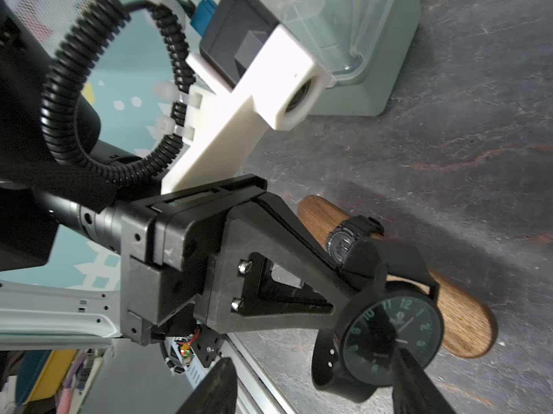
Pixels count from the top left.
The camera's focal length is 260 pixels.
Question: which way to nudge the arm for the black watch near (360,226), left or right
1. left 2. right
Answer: 2.

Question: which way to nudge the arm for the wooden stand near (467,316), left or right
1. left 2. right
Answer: 2.

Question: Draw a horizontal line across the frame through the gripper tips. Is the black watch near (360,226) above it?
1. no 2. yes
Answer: 2.

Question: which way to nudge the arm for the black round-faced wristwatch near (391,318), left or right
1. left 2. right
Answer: 2.

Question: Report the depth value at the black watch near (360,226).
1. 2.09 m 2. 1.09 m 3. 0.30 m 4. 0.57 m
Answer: 3.

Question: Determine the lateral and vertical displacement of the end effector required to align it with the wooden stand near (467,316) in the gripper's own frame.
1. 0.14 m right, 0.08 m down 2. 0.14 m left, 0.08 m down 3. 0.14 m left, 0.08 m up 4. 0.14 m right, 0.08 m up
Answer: 1.

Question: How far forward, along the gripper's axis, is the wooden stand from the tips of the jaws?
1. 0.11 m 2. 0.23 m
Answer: 1.

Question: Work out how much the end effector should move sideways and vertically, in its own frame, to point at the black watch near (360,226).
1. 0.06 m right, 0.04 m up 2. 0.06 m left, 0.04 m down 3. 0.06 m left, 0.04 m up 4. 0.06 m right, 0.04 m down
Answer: 4.

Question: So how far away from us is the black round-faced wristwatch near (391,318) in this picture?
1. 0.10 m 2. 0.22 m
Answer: 1.

